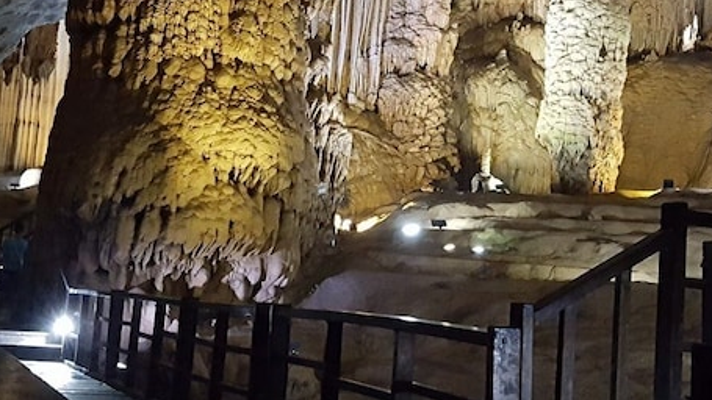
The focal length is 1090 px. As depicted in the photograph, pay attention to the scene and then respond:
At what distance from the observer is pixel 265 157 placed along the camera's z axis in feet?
44.7

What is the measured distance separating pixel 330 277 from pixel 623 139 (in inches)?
565

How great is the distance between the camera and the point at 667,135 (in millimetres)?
26649

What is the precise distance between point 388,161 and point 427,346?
12095mm

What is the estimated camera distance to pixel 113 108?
13.1 meters

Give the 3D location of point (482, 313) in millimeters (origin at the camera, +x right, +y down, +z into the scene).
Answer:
(1442, 1281, 12432)

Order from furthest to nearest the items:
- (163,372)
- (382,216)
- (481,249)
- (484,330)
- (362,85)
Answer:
1. (362,85)
2. (382,216)
3. (481,249)
4. (163,372)
5. (484,330)

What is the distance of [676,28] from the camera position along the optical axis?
90.9 feet

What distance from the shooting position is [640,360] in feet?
34.4

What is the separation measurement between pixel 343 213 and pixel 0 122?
10983 millimetres

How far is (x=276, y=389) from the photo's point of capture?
235 inches

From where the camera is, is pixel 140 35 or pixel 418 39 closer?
pixel 140 35

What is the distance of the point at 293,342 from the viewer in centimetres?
1251

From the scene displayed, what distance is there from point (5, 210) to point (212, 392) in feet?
70.6

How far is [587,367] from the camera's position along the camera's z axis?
10.6 m

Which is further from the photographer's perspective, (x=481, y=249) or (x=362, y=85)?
(x=362, y=85)

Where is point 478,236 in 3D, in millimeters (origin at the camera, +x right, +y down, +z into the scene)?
(1804, 537, 16079)

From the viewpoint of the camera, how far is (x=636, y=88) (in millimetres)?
27185

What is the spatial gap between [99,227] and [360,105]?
1190 centimetres

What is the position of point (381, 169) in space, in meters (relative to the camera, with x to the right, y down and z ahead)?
(0.54, -0.66, 23.40)

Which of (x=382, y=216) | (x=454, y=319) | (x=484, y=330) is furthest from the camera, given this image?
(x=382, y=216)

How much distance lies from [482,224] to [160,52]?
5962 mm
